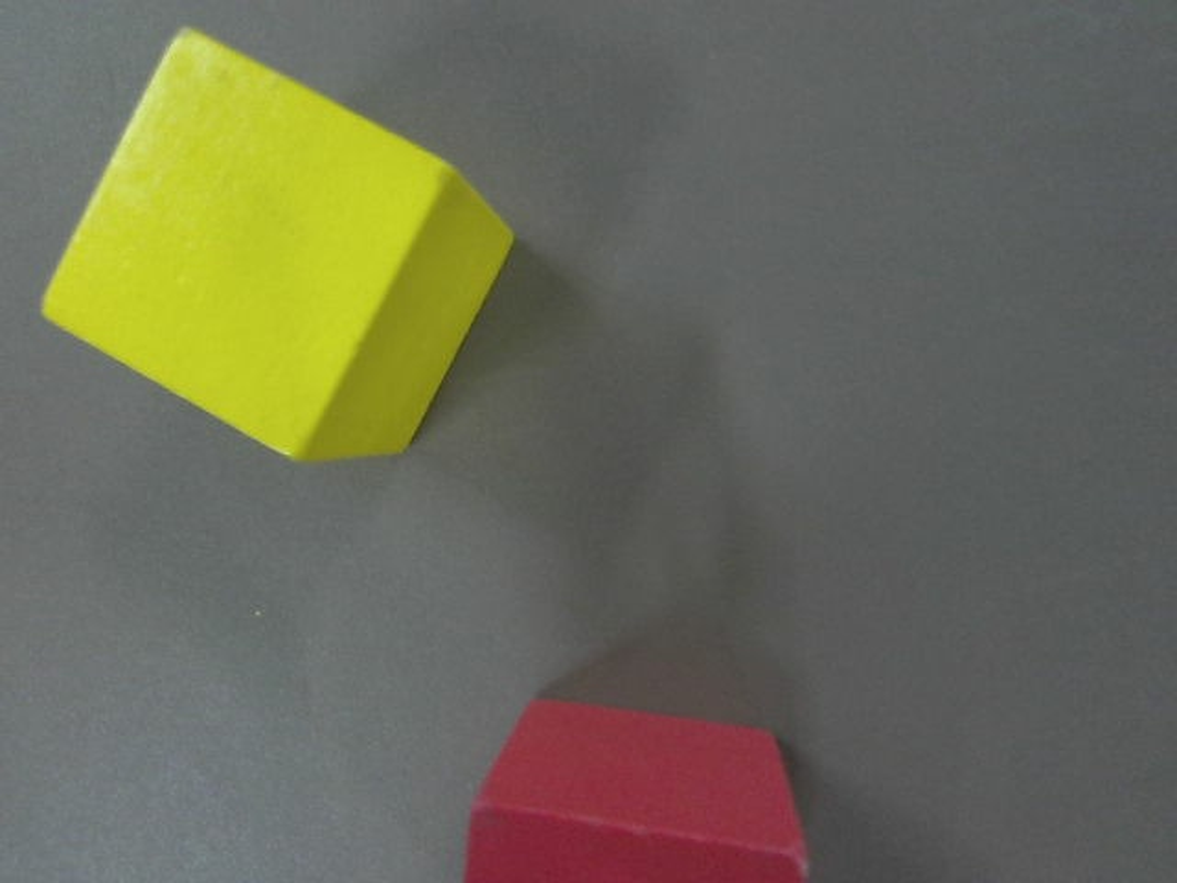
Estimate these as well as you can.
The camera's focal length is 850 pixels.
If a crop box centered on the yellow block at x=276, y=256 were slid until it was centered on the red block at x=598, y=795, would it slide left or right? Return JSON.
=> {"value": "right"}
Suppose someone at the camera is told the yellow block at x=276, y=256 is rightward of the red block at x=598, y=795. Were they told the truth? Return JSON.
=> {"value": "no"}
